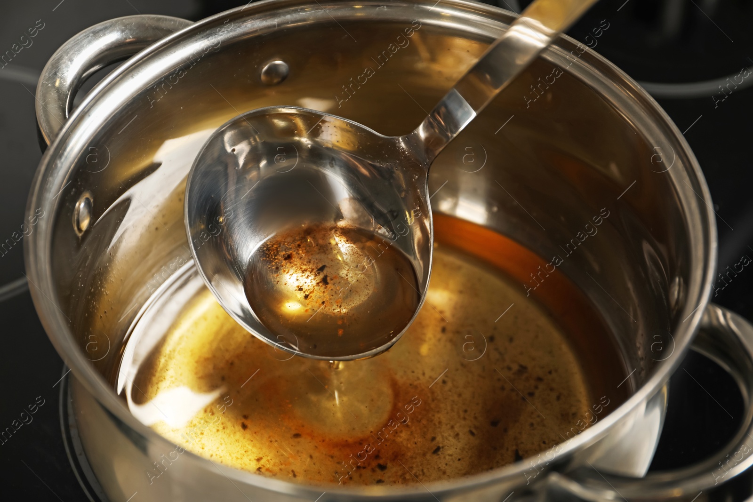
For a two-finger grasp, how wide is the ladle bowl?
approximately 94 mm
